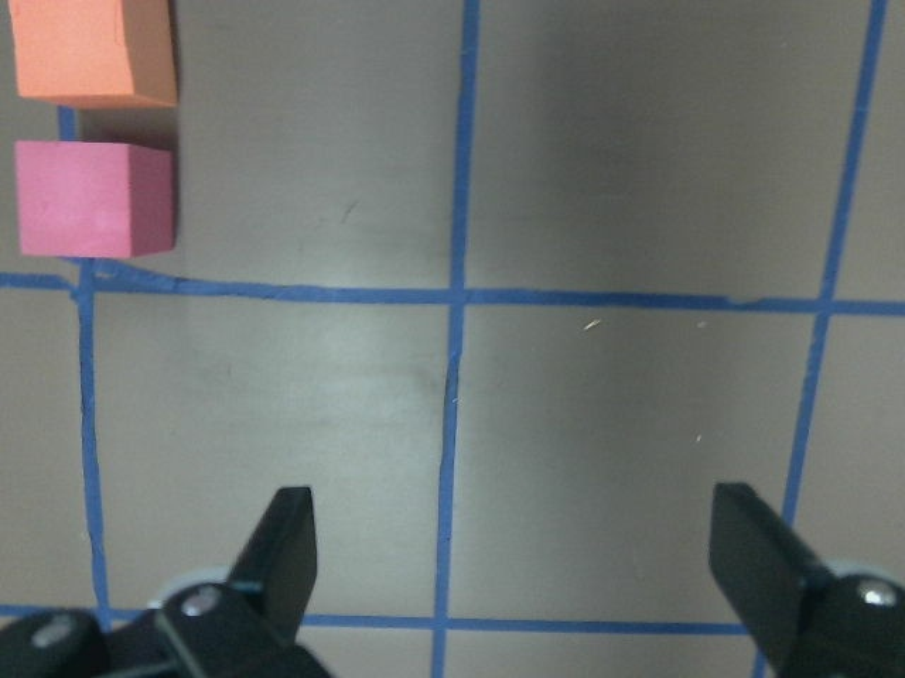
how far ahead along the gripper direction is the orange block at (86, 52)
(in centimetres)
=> 20.5 centimetres
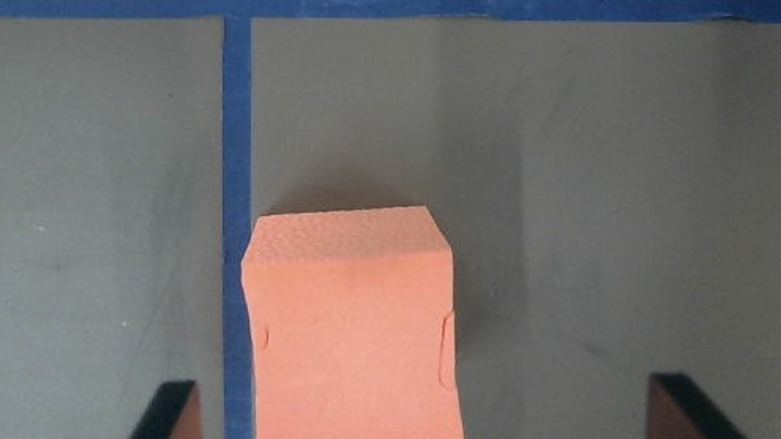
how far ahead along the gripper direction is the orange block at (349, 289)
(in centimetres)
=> 4.3 centimetres
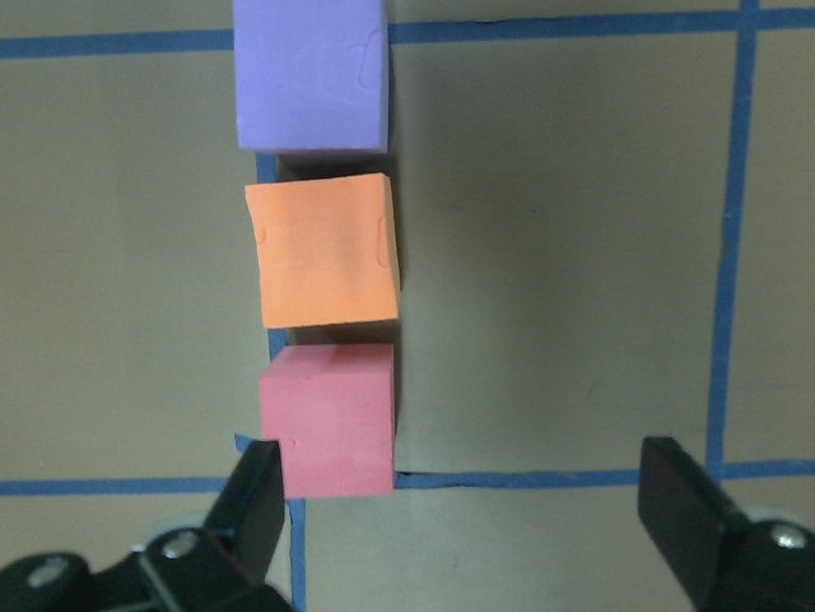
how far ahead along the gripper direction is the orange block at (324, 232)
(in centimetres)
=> 10.6 centimetres
